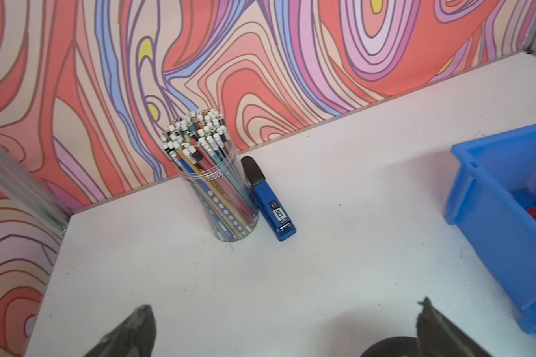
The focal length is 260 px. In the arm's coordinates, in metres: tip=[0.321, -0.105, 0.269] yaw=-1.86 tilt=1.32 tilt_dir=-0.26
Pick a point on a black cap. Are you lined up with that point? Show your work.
Black cap: pixel (253, 173)
Where the gripper would land if it went straight down: below the image
Offset right in the image ≈ -0.078 m
Offset up in the image ≈ 0.300 m
Image right, in the arm's axes = (cos(yaw), sin(yaw)) = (cos(-1.86), sin(-1.86)) = (-0.285, -0.958)
Image up, in the arm's axes = (-sin(yaw), cos(yaw)) = (0.958, -0.285)
Move = offset right × image right + offset up × image up = -0.078 × (-0.285, -0.958) + 0.300 × (0.958, -0.285) = (0.310, -0.011) m
New position = tip + move = (0.321, -0.105) + (0.310, -0.011) = (0.631, -0.116) m
Distance to move = √(0.310² + (-0.011)²) = 0.310 m
Lined up (within 0.02 m)? 0.310 ≥ 0.02, so no
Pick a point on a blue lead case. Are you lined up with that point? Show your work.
Blue lead case: pixel (263, 196)
Where the gripper would land if it went straight down: below the image
Offset right in the image ≈ -0.061 m
Offset up in the image ≈ 0.260 m
Image right, in the arm's axes = (cos(yaw), sin(yaw)) = (cos(-1.86), sin(-1.86)) = (-0.285, -0.958)
Image up, in the arm's axes = (-sin(yaw), cos(yaw)) = (0.958, -0.285)
Move = offset right × image right + offset up × image up = -0.061 × (-0.285, -0.958) + 0.260 × (0.958, -0.285) = (0.266, -0.016) m
New position = tip + move = (0.321, -0.105) + (0.266, -0.016) = (0.587, -0.121) m
Distance to move = √(0.266² + (-0.016)²) = 0.266 m
Lined up (within 0.02 m)? 0.266 ≥ 0.02, so no
